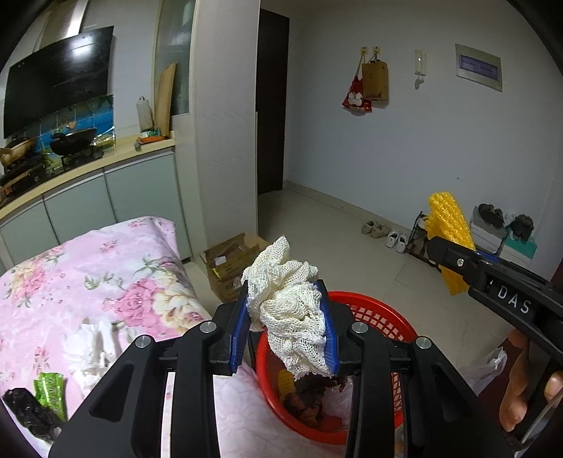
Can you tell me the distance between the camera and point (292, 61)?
5.535 ft

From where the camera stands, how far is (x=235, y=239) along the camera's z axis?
3.668 ft

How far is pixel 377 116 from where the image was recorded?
4.686 ft

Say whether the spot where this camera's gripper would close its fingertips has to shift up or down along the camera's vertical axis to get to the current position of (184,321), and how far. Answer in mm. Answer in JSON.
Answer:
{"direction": "down", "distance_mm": 64}

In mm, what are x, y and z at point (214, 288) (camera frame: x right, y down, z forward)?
(-345, 280, 1065)

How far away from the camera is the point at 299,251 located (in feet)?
4.757

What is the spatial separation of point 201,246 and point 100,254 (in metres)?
0.805

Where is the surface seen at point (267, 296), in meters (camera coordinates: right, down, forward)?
(-0.006, 0.028, 0.096)

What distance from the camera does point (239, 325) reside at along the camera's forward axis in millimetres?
79

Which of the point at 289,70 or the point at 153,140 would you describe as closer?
the point at 153,140

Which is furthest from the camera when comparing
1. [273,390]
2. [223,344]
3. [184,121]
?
[184,121]

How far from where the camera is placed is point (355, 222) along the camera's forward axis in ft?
6.025

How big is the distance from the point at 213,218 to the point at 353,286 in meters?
0.853

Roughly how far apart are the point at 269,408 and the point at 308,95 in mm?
2212

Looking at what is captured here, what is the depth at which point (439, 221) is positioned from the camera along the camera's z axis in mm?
132

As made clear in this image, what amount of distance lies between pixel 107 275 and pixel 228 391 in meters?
0.259

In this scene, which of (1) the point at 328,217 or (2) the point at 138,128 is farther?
(1) the point at 328,217

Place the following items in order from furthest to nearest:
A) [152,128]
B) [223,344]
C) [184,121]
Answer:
[152,128] → [184,121] → [223,344]

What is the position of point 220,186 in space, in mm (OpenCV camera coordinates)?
(-271, -214, 935)

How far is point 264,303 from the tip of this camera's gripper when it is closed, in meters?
0.039

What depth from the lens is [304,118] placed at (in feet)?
6.299

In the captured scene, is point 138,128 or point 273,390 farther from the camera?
point 138,128

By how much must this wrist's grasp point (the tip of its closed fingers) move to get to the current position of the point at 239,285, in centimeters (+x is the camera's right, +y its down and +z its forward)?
(-20.8, 22.1, 91.7)

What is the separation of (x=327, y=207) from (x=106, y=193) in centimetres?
182.3

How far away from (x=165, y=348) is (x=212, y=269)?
0.952m

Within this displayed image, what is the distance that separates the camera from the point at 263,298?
0.311ft

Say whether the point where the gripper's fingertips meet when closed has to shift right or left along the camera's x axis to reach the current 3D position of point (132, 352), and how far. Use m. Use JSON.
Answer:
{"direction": "left", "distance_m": 0.050}
